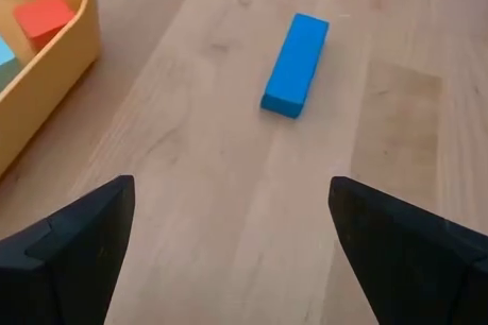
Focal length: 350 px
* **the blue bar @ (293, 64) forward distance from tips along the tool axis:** 12.2 centimeters
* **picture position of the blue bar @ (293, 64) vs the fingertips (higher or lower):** Higher
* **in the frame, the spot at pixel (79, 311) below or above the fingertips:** Below
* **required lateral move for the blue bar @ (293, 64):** Right
